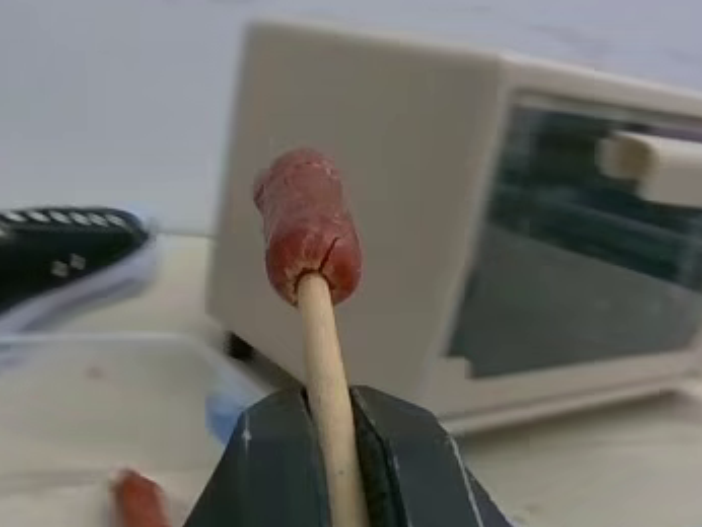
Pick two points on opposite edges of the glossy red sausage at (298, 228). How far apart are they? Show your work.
Actual size: about 1.5 cm
Endpoints: (263, 234), (353, 220)
Size in the image = sqrt((353 - 263)^2 + (234 - 220)^2) = 91 px
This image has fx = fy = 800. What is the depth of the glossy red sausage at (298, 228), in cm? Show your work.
Depth = focal length * actual size / size in the image = 800 * 1.5 / 91 = 13.2 cm
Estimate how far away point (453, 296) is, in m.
0.36
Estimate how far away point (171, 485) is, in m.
0.34
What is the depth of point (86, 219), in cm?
52.5
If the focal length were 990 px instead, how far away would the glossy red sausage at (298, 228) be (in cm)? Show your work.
Depth = focal length * actual size / size in the image = 990 * 1.5 / 91 = 16.3 cm
